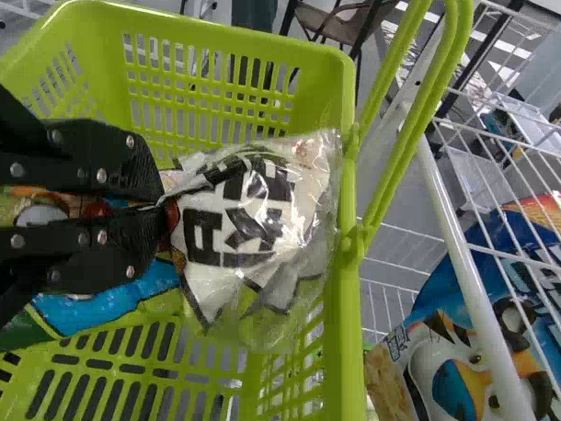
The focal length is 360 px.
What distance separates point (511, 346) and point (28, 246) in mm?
348

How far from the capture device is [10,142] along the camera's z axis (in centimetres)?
10.3

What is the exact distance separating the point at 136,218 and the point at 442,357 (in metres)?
0.328

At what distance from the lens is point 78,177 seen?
11.9 centimetres

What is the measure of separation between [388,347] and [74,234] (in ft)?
1.262

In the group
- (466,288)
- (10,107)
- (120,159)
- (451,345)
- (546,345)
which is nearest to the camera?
(10,107)

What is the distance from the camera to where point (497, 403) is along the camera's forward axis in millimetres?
297

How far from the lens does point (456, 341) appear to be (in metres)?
0.349

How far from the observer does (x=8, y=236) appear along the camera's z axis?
9.5 cm

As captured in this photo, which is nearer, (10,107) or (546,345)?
(10,107)

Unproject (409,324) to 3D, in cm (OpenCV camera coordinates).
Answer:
(14.6, 12.9, 40.9)

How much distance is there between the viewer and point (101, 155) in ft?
0.424

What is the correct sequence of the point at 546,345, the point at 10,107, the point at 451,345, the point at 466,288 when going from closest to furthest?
the point at 10,107
the point at 466,288
the point at 546,345
the point at 451,345

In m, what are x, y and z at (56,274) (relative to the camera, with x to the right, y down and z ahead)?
(-0.069, 0.020, 0.112)

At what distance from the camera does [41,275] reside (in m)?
0.109

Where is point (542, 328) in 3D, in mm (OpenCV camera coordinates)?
(215, 98, 293)

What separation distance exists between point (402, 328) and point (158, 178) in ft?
1.154

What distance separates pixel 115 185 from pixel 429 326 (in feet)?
1.162

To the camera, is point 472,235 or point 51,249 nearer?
point 51,249

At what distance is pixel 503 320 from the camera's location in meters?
0.314

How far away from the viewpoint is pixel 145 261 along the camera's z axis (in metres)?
0.158

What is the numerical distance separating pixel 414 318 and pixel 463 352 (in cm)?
7.5

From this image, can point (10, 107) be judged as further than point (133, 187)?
No
